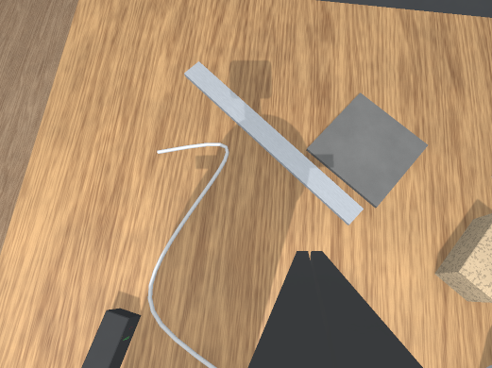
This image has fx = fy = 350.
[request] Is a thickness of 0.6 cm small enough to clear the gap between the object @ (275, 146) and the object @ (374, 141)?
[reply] yep
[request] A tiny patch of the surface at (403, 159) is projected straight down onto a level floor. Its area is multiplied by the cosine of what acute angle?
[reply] 0 deg
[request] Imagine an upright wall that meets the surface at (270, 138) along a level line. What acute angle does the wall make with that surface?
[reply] 90 deg
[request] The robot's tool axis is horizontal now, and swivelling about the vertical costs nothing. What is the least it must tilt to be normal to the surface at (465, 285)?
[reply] 0 deg
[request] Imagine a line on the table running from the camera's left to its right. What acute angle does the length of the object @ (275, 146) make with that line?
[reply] 45 deg
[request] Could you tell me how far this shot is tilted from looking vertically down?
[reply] 17 deg
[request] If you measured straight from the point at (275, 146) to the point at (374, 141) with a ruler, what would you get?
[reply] 12.0 cm
